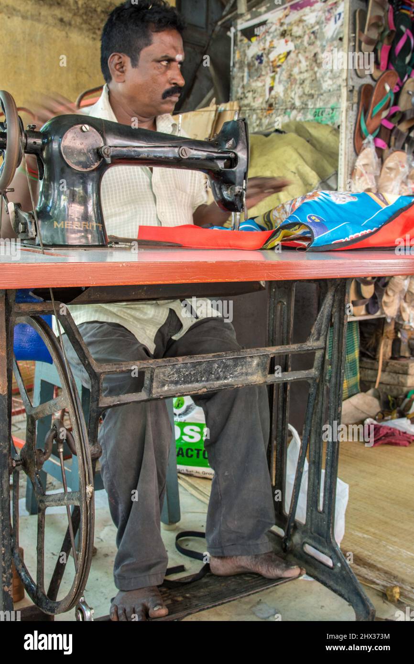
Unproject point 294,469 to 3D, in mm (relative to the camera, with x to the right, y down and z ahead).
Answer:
(302, 475, 2064)

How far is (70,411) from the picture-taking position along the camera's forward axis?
1.10m

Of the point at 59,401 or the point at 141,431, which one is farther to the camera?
the point at 141,431

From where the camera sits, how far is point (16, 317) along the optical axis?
1180 millimetres

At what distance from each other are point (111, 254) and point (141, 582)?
889mm

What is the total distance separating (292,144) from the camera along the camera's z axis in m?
3.22

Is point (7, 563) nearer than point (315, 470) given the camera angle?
Yes

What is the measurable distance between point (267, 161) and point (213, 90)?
1.09 m

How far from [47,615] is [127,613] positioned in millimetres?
238

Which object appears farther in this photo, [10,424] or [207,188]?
[207,188]

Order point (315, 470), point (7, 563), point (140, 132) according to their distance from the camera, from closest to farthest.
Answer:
point (7, 563)
point (140, 132)
point (315, 470)

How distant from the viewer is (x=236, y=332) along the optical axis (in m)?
3.17

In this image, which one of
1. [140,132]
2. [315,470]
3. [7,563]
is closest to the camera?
[7,563]

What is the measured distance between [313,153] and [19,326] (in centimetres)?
197

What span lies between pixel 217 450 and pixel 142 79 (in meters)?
1.18

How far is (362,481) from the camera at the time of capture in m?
2.65

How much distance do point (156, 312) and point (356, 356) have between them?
2155 mm

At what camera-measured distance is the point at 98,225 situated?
1407 mm

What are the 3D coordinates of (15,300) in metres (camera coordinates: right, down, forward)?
(-0.38, -0.06, 1.20)

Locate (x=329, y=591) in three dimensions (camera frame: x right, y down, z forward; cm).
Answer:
(39, 82, 189)

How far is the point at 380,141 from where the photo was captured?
3.30m

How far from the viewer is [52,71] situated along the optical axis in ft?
10.9

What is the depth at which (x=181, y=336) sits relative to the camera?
1801 millimetres
